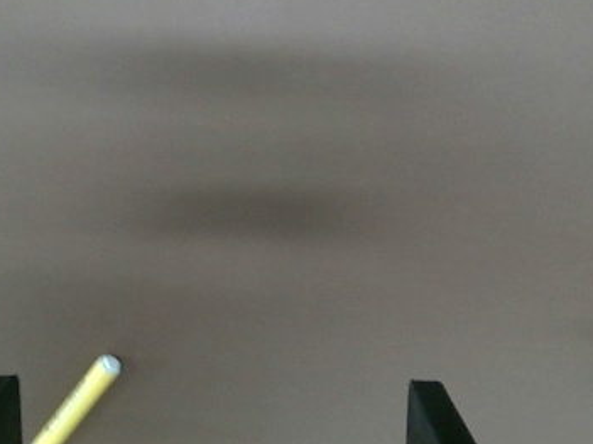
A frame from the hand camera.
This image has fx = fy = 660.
Question: The yellow pen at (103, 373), left or right of the fingertips, and how much?
A) right: 9.9 centimetres
B) left: 9.9 centimetres
Answer: B

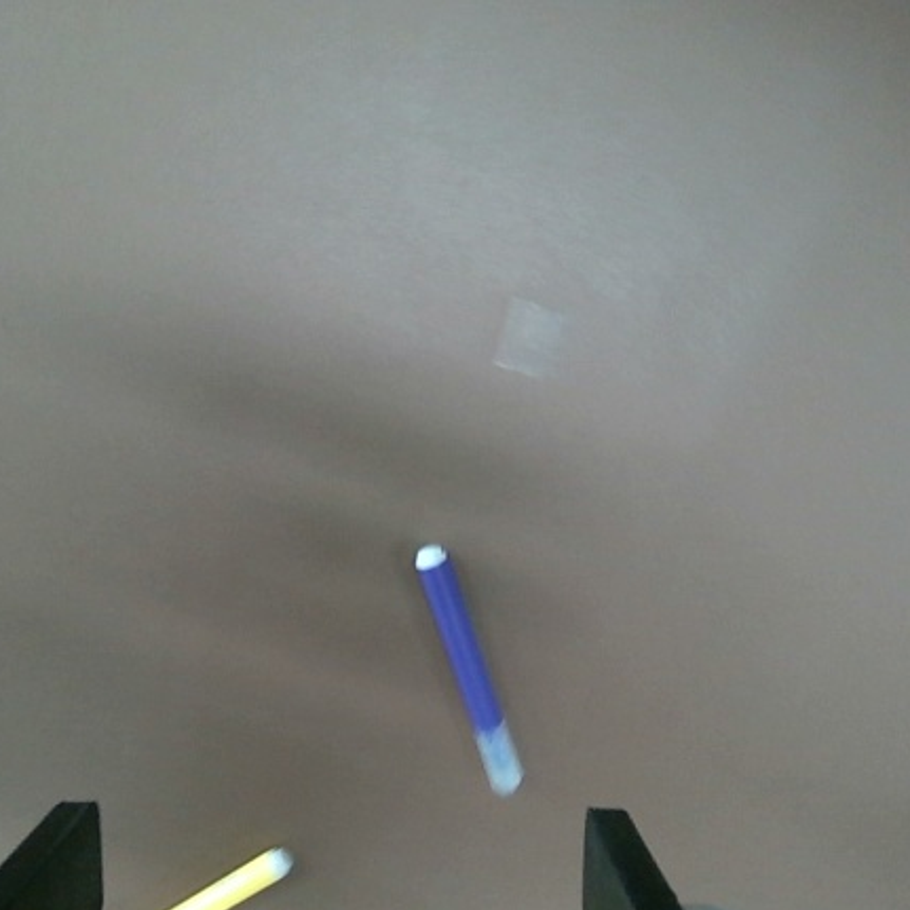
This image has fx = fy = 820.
Question: The purple pen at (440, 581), left or right of the fingertips, and how much?
A) left: 3.0 centimetres
B) right: 3.0 centimetres
Answer: B

